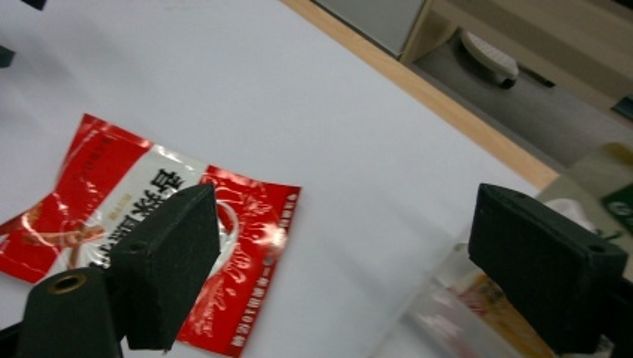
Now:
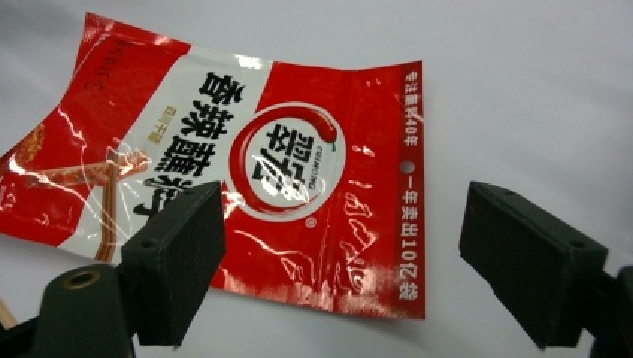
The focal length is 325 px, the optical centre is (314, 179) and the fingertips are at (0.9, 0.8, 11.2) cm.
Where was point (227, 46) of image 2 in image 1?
[181, 146]
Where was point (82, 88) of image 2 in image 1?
[72, 176]
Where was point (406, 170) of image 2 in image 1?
[266, 263]
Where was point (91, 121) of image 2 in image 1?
[73, 200]
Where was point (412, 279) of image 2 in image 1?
[244, 334]
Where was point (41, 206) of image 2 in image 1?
[29, 255]
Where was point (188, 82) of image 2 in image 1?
[145, 175]
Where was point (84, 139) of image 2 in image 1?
[66, 213]
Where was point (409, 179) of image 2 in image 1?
[266, 270]
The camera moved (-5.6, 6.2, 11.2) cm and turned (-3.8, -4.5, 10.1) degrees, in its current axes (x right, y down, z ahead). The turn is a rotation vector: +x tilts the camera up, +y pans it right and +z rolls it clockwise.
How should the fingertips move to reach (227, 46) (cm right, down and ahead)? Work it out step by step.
In image 1: (181, 146)
Lens distortion: small
Corrected for the turn = (181, 146) rotated by (3.8, 4.5, -10.1) degrees = (204, 147)
Shift in y = 147 - 46 = 101 px
Pixels from centre = 147 - 179 = -32 px
Depth = (focal length * move down - pixels from centre * move ahead) / shift = (325 * 6.2 - (-32) * 11.2) / 101 = (2015 - (-358.4)) / 101 = 2373.4 / 101 = 23.5 cm
Right of the camera = (x - centre x) * depth / focal length = (227 - 314) * 23.5 / 325 = -6.3 cm
Down from the camera = (y - centre y) * depth / focal length = (46 - 179) * 23.5 / 325 = -9.6 cm
Offset = (right, down, depth) - fingertips = (-6.3, -9.6, 23.5) - (0.9, 0.8, 11.2) = (-7.2, -10.4, 12.3) cm
Would closing now pinch that exact spot? no
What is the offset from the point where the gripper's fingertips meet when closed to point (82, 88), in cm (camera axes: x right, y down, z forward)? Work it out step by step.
In image 1: (72, 176)
Lens distortion: small
Corrected for the turn = (72, 176) rotated by (3.8, 4.5, -10.1) degrees = (111, 193)
Shift in y = 193 - 88 = 105 px
Pixels from centre = 193 - 179 = 14 px
Depth = (focal length * move down - pixels from centre * move ahead) / shift = (325 * 6.2 - 14 * 11.2) / 105 = (2015 - 156.8) / 105 = 1858.2 / 105 = 17.7 cm
Right of the camera ~ -12.8 cm
Down from the camera ~ -5.0 cm
Offset = (right, down, depth) - fingertips = (-12.8, -5.0, 17.7) - (0.9, 0.8, 11.2) = (-13.7, -5.8, 6.5) cm
Would closing now pinch that exact spot? no
